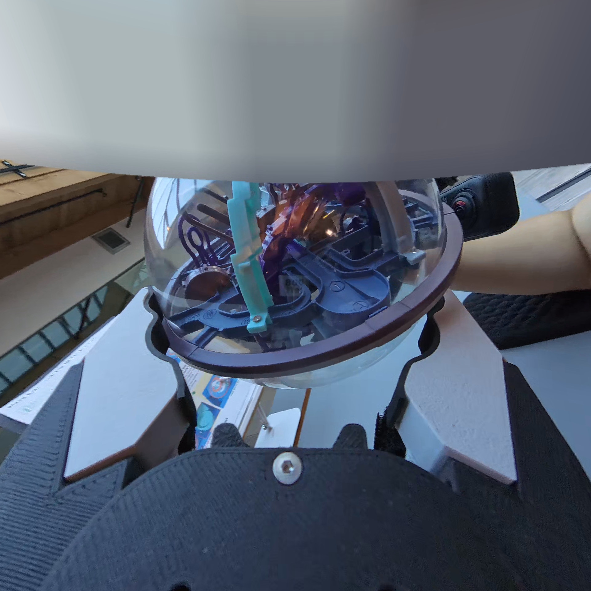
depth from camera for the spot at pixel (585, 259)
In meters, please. 0.270
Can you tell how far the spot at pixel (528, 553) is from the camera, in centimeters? 4.3
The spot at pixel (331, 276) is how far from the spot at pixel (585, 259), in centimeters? 35.1
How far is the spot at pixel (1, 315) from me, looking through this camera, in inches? 118.3
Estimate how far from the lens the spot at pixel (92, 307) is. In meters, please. 4.149
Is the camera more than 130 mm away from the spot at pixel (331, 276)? No.
